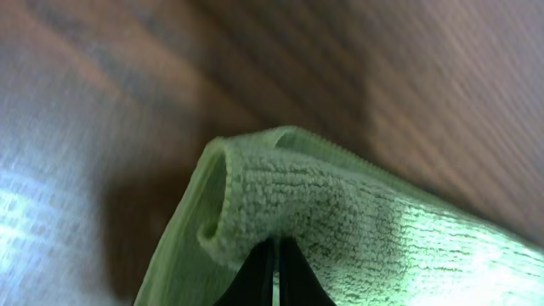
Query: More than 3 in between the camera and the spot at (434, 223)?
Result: yes
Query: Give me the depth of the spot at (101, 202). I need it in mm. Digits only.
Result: 86
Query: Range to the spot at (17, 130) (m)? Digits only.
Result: 0.075
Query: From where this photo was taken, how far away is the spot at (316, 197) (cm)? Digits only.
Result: 9.6
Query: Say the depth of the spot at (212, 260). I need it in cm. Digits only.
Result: 9.4
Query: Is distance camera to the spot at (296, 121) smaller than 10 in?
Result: yes
